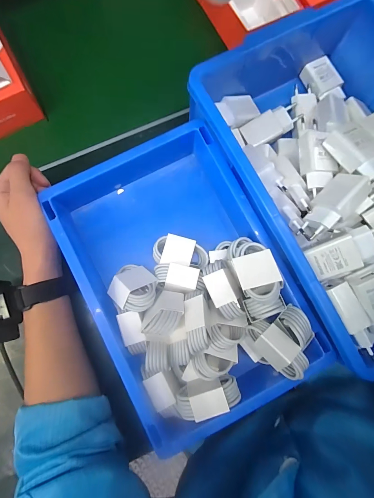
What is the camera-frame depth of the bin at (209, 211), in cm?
30.9
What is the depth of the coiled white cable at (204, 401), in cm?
28.0
